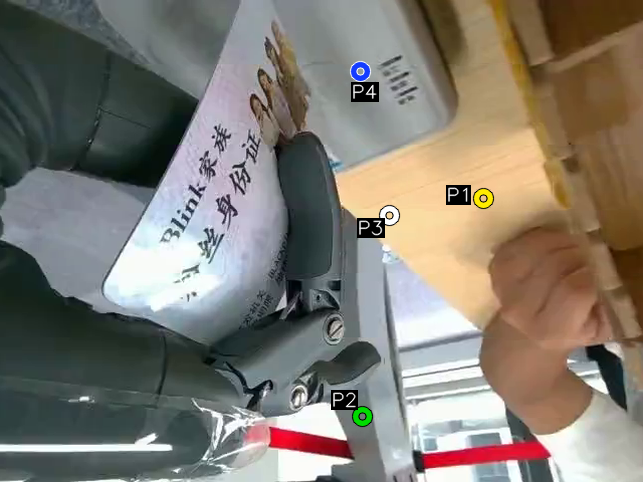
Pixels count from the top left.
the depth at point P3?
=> About 301 millimeters.
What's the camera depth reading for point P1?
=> About 286 millimeters.
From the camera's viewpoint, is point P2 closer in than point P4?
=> No.
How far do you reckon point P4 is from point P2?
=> About 1131 millimeters.
